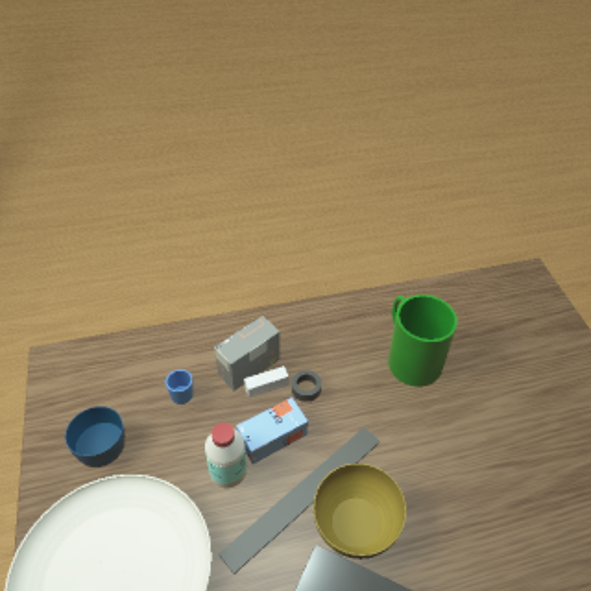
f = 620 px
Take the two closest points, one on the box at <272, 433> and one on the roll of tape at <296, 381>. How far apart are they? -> 0.023 metres.
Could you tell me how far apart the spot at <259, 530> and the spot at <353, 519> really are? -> 0.129 metres.
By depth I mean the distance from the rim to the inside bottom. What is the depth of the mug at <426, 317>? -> 0.120 metres.
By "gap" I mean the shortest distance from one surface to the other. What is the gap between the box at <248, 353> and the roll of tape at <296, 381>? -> 0.049 metres.
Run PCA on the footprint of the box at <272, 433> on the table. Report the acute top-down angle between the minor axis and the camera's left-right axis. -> 59 degrees.
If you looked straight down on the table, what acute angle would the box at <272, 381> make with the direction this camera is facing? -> 69 degrees.
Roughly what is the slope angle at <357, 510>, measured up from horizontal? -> 0 degrees.
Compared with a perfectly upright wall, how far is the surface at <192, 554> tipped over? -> 69 degrees.
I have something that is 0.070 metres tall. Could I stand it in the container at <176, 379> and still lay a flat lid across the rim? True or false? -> False.
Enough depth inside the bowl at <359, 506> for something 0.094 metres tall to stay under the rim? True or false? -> False.
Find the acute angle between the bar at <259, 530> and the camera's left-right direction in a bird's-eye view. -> 41 degrees.
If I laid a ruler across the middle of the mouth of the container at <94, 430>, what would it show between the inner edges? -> 0.076 metres.
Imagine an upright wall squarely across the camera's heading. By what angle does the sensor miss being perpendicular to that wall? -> 41 degrees.
